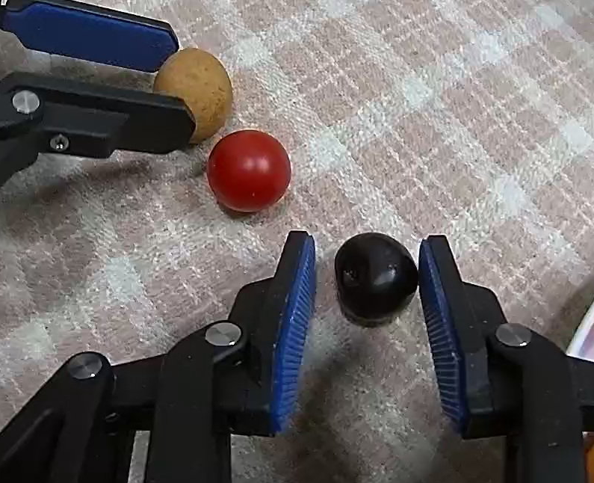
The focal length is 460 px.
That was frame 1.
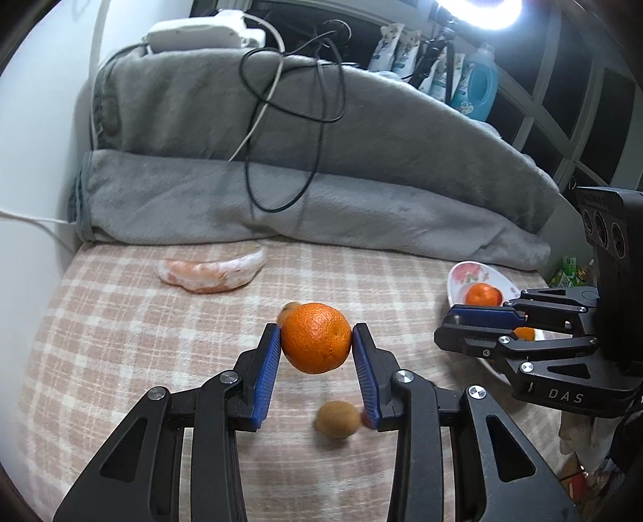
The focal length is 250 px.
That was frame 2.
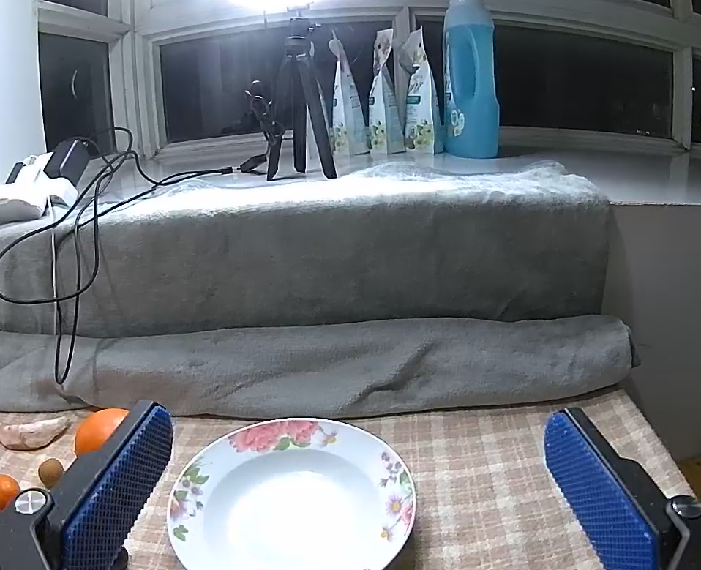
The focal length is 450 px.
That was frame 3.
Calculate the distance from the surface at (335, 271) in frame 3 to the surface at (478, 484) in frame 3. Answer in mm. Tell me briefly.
Best guess: 232 millimeters.

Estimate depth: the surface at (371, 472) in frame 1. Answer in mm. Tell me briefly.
Depth: 124 millimeters.

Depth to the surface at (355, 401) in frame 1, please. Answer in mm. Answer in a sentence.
It's 130 millimeters away.

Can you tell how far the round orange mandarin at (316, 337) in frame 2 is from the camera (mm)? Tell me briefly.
107 millimeters.

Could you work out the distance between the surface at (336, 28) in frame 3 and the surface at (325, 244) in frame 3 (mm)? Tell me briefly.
Somewhere around 856 millimeters.

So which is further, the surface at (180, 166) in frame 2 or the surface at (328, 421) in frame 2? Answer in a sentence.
The surface at (180, 166) in frame 2 is further.

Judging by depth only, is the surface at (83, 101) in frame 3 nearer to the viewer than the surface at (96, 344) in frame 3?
nope

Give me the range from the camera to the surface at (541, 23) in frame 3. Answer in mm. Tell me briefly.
Somewhere near 989 millimeters.

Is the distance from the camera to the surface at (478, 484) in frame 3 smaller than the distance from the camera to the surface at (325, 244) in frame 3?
yep

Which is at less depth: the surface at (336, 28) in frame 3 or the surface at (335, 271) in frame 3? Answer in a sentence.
I'd say the surface at (335, 271) in frame 3.

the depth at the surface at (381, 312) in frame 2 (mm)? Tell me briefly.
About 236 millimeters from the camera.

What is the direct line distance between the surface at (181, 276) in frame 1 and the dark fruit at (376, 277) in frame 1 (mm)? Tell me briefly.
Somewhere around 60 millimeters.

